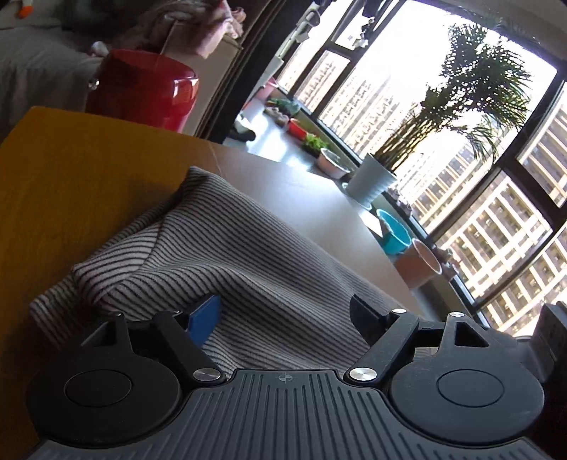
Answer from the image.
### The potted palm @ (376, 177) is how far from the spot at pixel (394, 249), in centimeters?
56.8 cm.

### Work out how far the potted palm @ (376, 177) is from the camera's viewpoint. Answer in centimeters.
189.5 cm.

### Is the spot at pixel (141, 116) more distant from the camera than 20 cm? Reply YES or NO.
YES.

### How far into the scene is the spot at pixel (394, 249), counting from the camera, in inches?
67.9 in.

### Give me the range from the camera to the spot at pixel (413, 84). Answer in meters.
2.062 m.

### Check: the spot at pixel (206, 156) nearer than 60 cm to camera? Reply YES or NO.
YES.

